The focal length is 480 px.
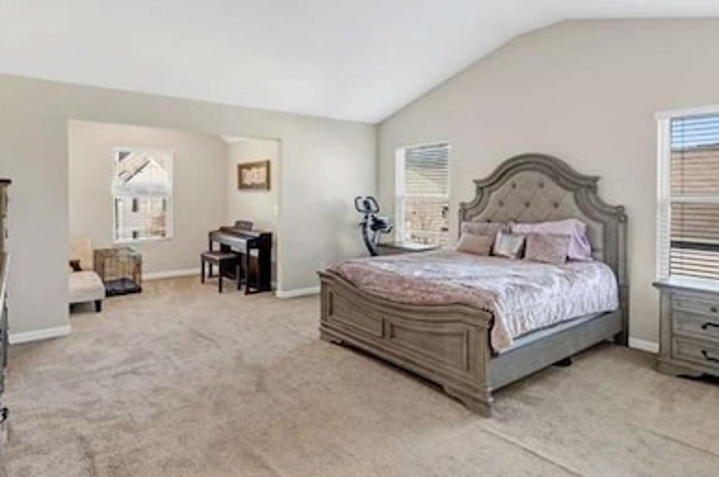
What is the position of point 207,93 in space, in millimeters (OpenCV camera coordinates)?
(-1676, -1582, 4942)

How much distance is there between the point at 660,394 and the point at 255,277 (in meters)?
4.44

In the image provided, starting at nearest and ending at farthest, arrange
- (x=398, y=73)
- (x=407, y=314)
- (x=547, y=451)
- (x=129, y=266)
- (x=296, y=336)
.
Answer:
1. (x=547, y=451)
2. (x=407, y=314)
3. (x=296, y=336)
4. (x=398, y=73)
5. (x=129, y=266)

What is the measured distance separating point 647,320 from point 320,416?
3144 millimetres

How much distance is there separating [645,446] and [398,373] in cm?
151

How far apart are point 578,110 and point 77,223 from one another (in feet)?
21.4

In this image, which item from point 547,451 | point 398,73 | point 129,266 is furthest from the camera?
point 129,266

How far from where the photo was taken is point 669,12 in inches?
160

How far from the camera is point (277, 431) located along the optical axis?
283 cm

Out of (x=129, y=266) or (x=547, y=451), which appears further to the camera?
(x=129, y=266)

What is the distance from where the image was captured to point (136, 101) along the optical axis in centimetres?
457

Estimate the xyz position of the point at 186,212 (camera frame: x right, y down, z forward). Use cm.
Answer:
(-291, -45, 771)

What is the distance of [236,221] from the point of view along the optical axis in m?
7.85

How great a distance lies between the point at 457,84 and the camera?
19.2 feet

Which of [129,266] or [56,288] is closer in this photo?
[56,288]

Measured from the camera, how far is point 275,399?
3.23 meters

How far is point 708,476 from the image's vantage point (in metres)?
2.71

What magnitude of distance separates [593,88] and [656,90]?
0.51 m

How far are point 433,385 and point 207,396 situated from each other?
1581 millimetres

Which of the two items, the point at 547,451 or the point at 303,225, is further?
the point at 303,225

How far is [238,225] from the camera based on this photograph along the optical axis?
737 centimetres

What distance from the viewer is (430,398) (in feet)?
11.2

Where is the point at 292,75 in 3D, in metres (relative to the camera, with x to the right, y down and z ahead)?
(-0.74, -1.77, 4.99)
